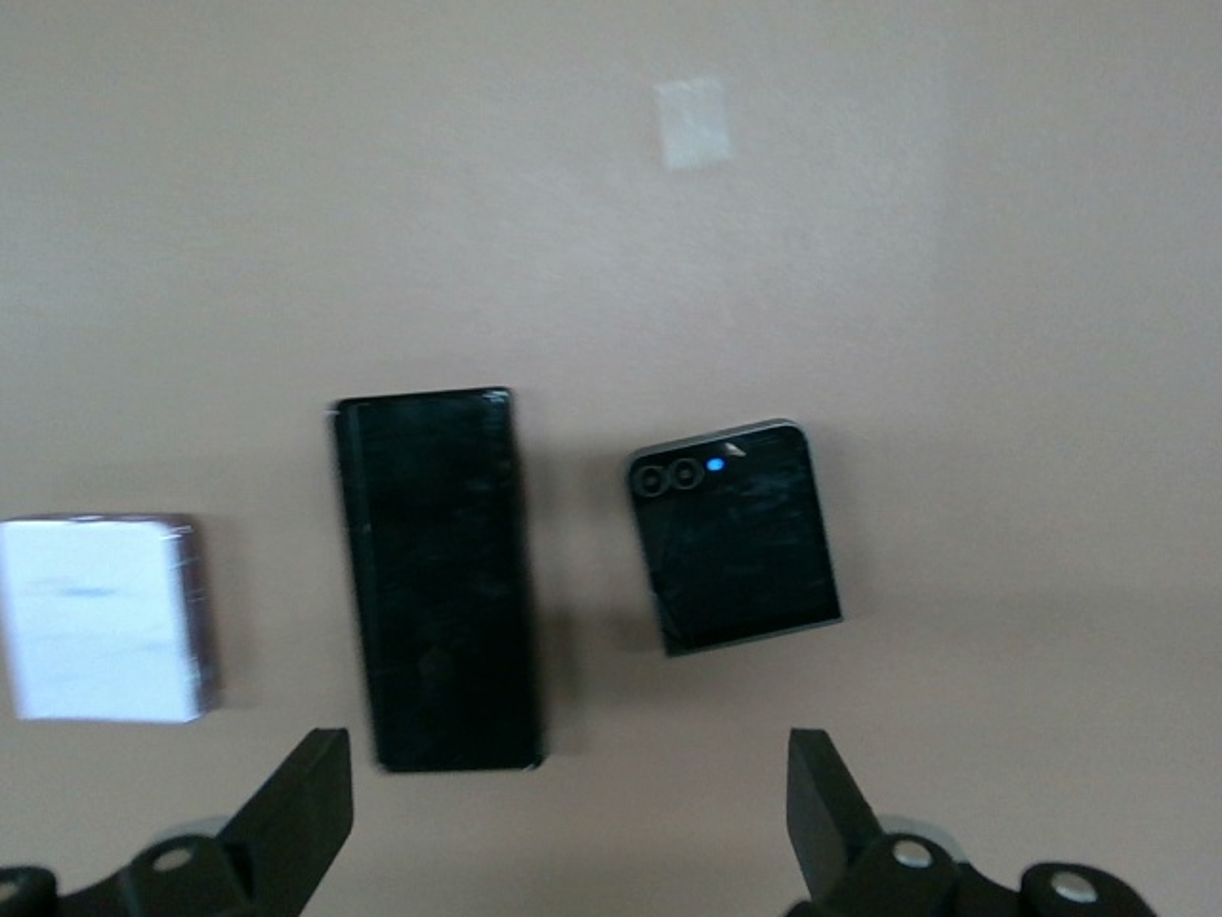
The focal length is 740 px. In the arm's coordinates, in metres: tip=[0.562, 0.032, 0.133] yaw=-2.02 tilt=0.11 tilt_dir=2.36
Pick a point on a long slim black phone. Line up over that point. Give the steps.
Long slim black phone: pixel (436, 575)
Where the gripper would land: (604, 552)
Gap right in the picture ≈ -0.066 m
Gap up in the picture ≈ -0.005 m
Picture right, in the arm's axes = (cos(yaw), sin(yaw)) = (cos(-2.02), sin(-2.02)) = (-0.434, -0.901)
Picture up, in the arm's axes = (-sin(yaw), cos(yaw)) = (0.901, -0.434)
Move = gap right × picture right + gap up × picture up = -0.066 × (-0.434, -0.901) + (-0.005) × (0.901, -0.434) = (0.024, 0.062) m
New position = tip + move = (0.562, 0.032) + (0.024, 0.062) = (0.586, 0.094) m
Length of the move = √(0.024² + 0.062²) = 0.066 m
Lined up to begin with (within 0.02 m)? 0.066 ≥ 0.02, so no
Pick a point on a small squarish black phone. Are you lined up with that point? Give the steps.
Small squarish black phone: pixel (736, 541)
Where the gripper would land: (604, 552)
Gap right in the picture ≈ 0.052 m
Gap up in the picture ≈ 0.008 m
Picture right, in the arm's axes = (cos(yaw), sin(yaw)) = (cos(-2.02), sin(-2.02)) = (-0.434, -0.901)
Picture up, in the arm's axes = (-sin(yaw), cos(yaw)) = (0.901, -0.434)
Move = gap right × picture right + gap up × picture up = 0.052 × (-0.434, -0.901) + 0.008 × (0.901, -0.434) = (-0.015, -0.050) m
New position = tip + move = (0.562, 0.032) + (-0.015, -0.050) = (0.547, -0.018) m
Length of the move = √((-0.015)² + (-0.050)²) = 0.052 m
Lined up (within 0.02 m)? 0.052 ≥ 0.02, so no
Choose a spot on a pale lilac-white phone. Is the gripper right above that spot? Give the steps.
Pale lilac-white phone: pixel (102, 616)
Where the gripper would land: (604, 552)
Gap right in the picture ≈ -0.204 m
Gap up in the picture ≈ -0.021 m
Picture right, in the arm's axes = (cos(yaw), sin(yaw)) = (cos(-2.02), sin(-2.02)) = (-0.434, -0.901)
Picture up, in the arm's axes = (-sin(yaw), cos(yaw)) = (0.901, -0.434)
Move = gap right × picture right + gap up × picture up = -0.204 × (-0.434, -0.901) + (-0.021) × (0.901, -0.434) = (0.070, 0.193) m
New position = tip + move = (0.562, 0.032) + (0.070, 0.193) = (0.632, 0.225) m
Length of the move = √(0.070² + 0.193²) = 0.205 m
Lined up (within 0.02 m)? 0.205 ≥ 0.02, so no
